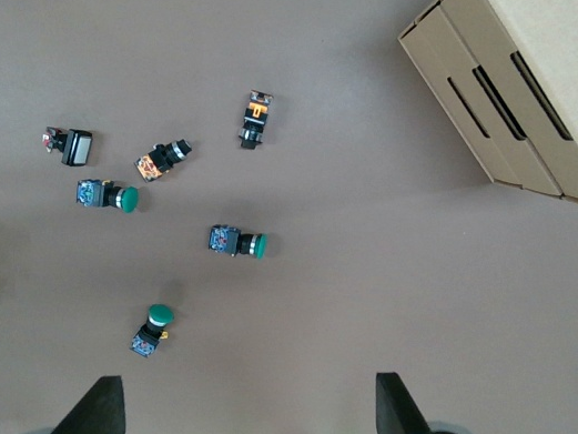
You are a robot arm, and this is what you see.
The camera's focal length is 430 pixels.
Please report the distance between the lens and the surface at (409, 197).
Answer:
About 615 mm.
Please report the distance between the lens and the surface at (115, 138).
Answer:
About 607 mm.
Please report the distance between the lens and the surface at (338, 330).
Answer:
About 657 mm.
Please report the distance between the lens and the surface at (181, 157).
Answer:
About 585 mm.
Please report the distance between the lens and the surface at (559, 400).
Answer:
About 670 mm.
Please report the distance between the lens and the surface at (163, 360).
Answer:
About 673 mm.
